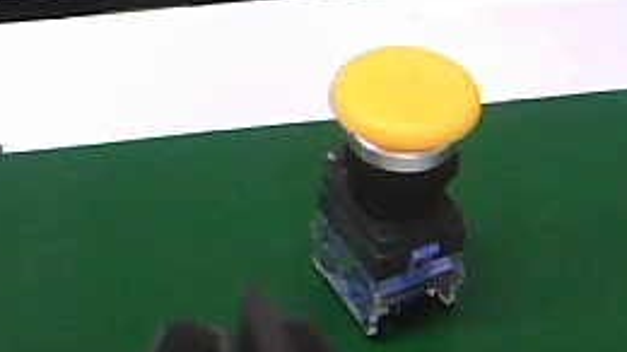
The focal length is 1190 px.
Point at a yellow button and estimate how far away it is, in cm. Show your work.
Location: (406, 97)
Endpoints: (331, 98), (478, 98)
Span in the image = 478 − 331 = 147 px
True span ≈ 3.8 cm
Depth = focal length × true span ÷ span in the image = 1190 × 3.8 ÷ 147 = 30.8 cm
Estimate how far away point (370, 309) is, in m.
0.33
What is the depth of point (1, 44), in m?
0.55
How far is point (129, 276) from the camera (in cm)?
35.5
